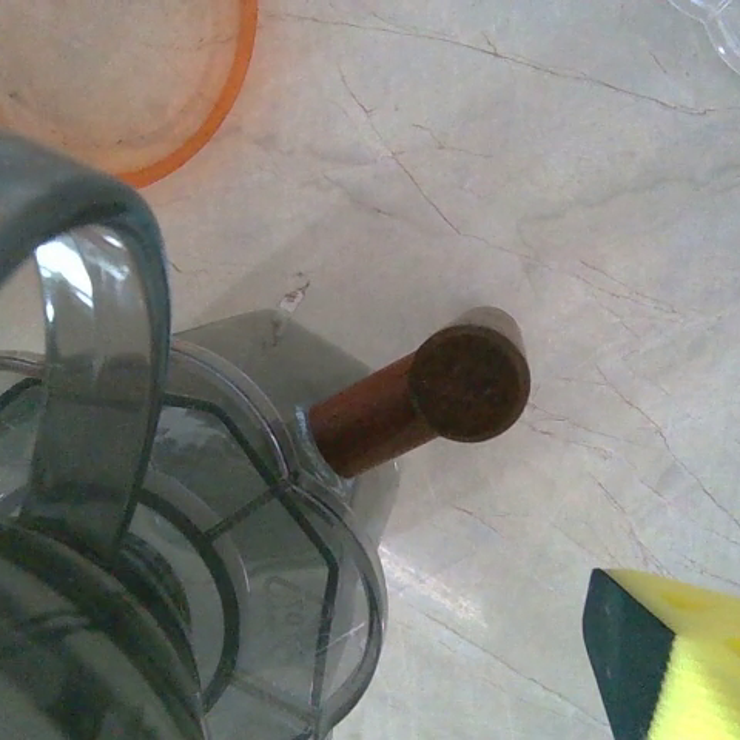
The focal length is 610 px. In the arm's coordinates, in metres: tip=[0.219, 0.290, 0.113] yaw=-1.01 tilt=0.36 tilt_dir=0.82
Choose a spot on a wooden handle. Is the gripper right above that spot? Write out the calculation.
Wooden handle: pixel (458, 389)
Spot straight below the gripper: (364, 577)
Offset right in the image ≈ 0.015 m
Offset up in the image ≈ 0.032 m
Image right, in the arm's axes = (cos(yaw), sin(yaw)) = (cos(-1.01), sin(-1.01)) = (0.532, -0.847)
Image up, in the arm's axes = (-sin(yaw), cos(yaw)) = (0.847, 0.532)
Move = offset right · image right + offset up · image up = 0.015 · (0.532, -0.847) + 0.032 · (0.847, 0.532) = (0.035, 0.004) m
Target = tip + move = (0.219, 0.290) + (0.035, 0.004) = (0.254, 0.294) m
Length of the move = √(0.035² + 0.004²) = 0.035 m
Lined up (within 0.02 m)? 0.035 ≥ 0.02, so no
